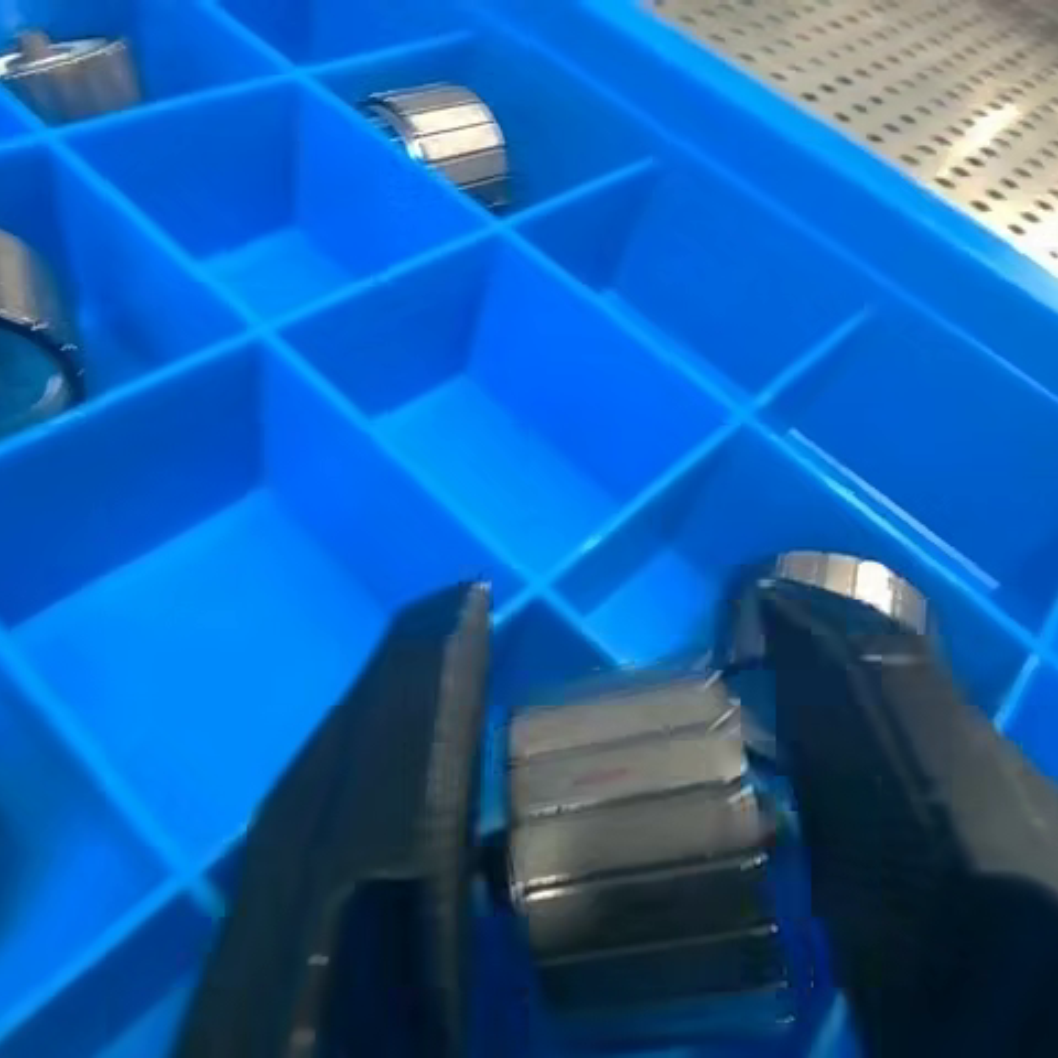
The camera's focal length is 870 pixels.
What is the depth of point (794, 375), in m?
0.151
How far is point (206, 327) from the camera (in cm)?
13.9
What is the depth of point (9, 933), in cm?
10.6
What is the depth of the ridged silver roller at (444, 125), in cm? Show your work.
Physical size ≈ 2.9 cm
Edges: (391, 90), (508, 168)
Size in the image = √((508 - 391)² + (168 - 90)²) = 141 px
Distance = focal length · physical size / size in the image = 870 · 2.9 / 141 = 17.9 cm
